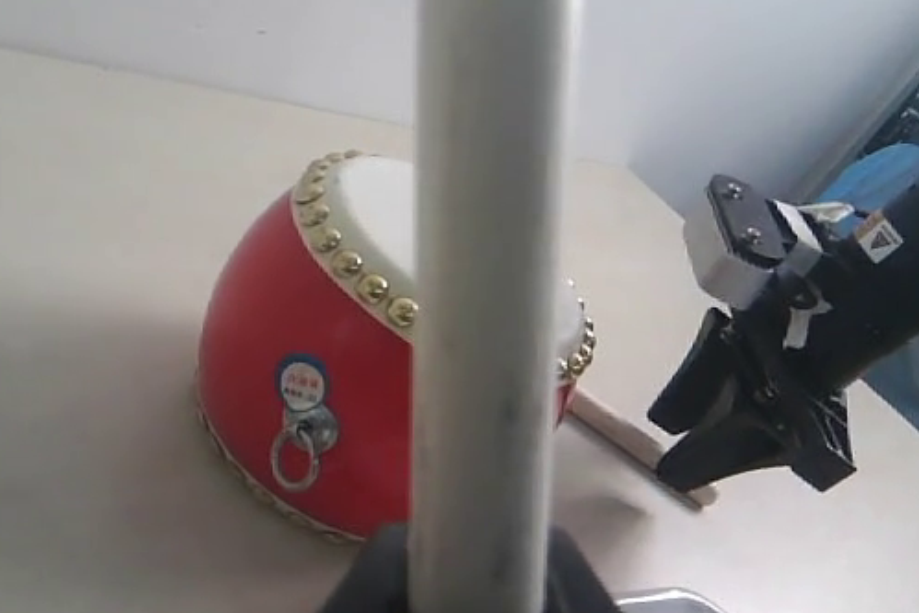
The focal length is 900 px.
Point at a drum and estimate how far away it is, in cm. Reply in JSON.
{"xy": [326, 391], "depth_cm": 28.5}
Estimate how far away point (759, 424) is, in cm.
40.5
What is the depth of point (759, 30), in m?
0.964
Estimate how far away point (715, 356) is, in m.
0.449
